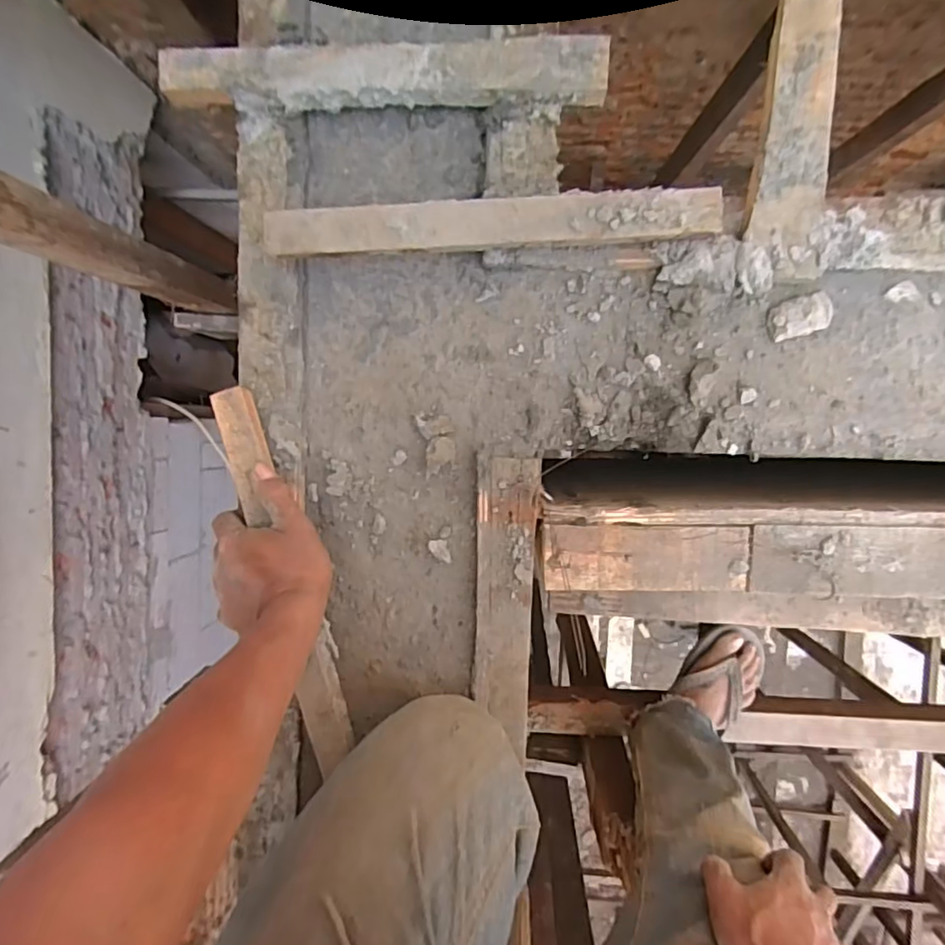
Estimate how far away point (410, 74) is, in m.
0.443
